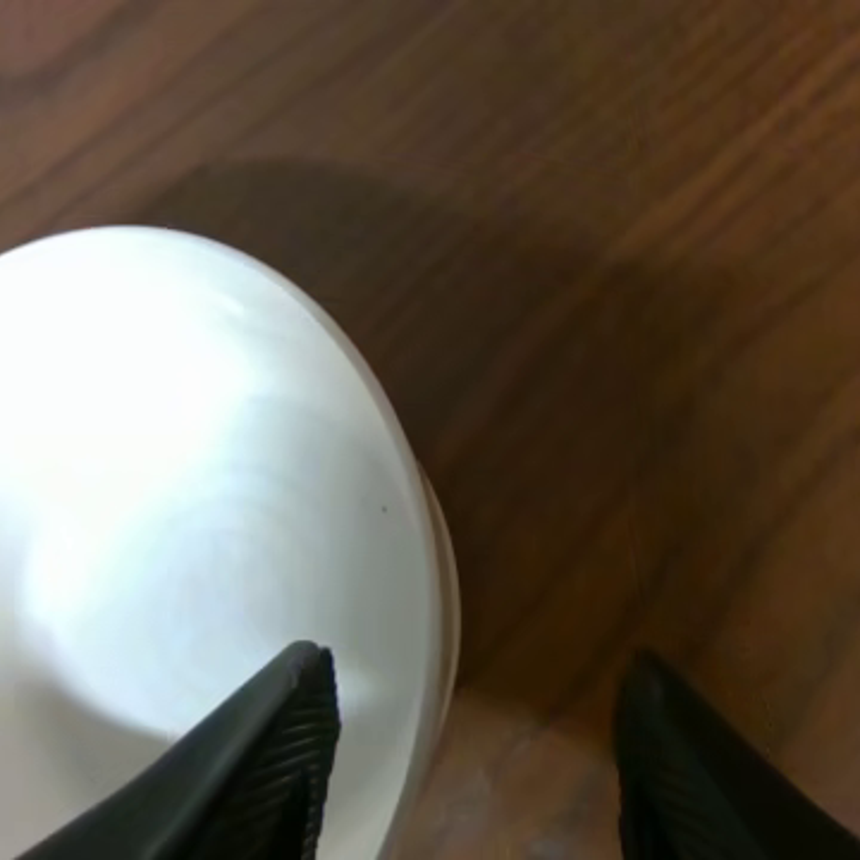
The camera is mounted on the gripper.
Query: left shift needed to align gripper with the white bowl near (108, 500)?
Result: yes
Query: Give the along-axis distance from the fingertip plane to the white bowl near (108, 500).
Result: around 5.4 centimetres
